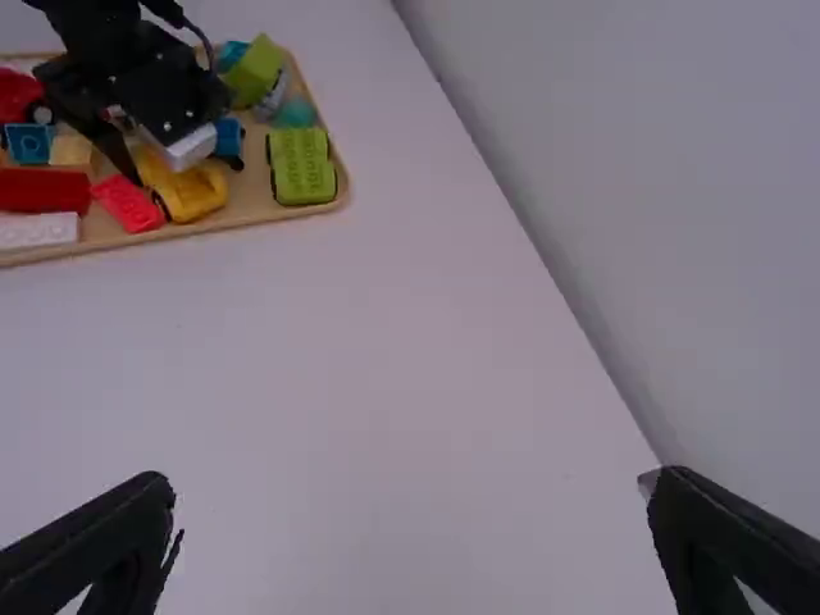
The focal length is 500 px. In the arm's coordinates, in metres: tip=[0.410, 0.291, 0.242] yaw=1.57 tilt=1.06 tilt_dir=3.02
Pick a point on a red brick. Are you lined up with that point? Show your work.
Red brick: at (126, 201)
Spot straight below the gripper: (329, 604)
Gap right in the picture ≈ -0.203 m
Gap up in the picture ≈ 0.302 m
Picture right, in the arm's axes = (cos(yaw), sin(yaw)) = (cos(1.57), sin(1.57)) = (0.001, 1.000)
Picture up, in the arm's axes = (-sin(yaw), cos(yaw)) = (-1.000, 0.001)
Move = gap right * picture right + gap up * picture up = -0.203 * (0.001, 1.000) + 0.302 * (-1.000, 0.001) = (-0.302, -0.203) m
Goal = tip + move = (0.410, 0.291) + (-0.302, -0.203) = (0.108, 0.088) m
Distance to move = sqrt((-0.302)^2 + (-0.203)^2) = 0.364 m
Lined up (within 0.02 m)? 0.364 >= 0.02, so no
